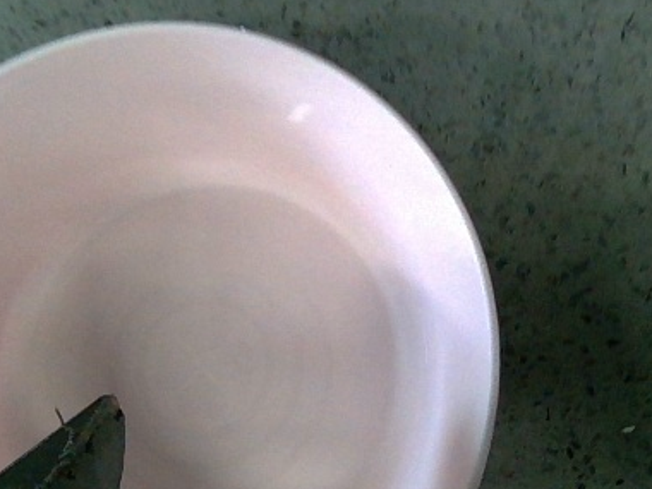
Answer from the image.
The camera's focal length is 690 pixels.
Prompt: In the image from the wrist camera, what shift lines the gripper up on the bowl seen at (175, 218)?
Response: Left 4.5 cm, up 0.5 cm

Prompt: How far does the hand have to reach forward to get level with the bowl?
Response: 5.4 cm

